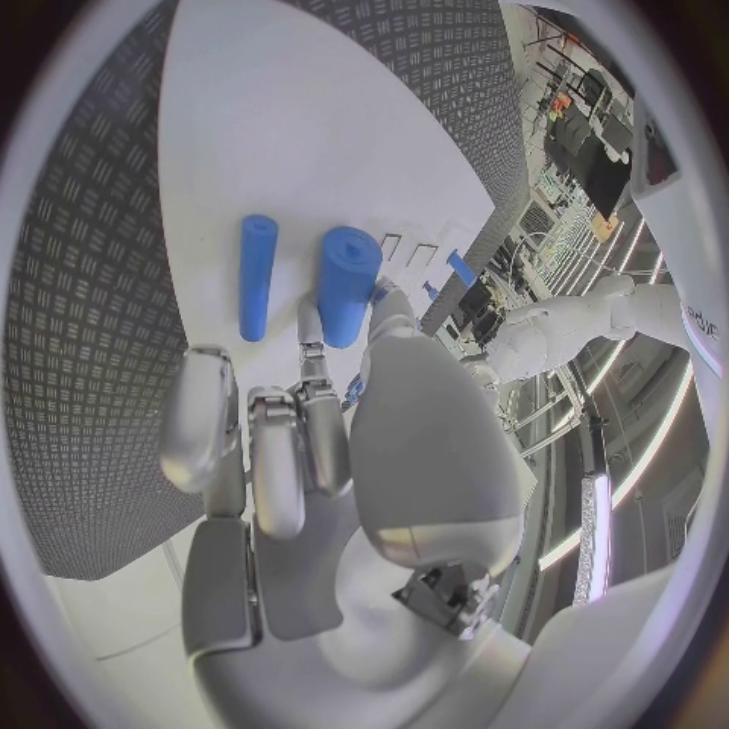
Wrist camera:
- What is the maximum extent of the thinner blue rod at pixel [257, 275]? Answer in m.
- 0.048 metres
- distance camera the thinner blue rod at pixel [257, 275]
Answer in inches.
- 2.9 inches
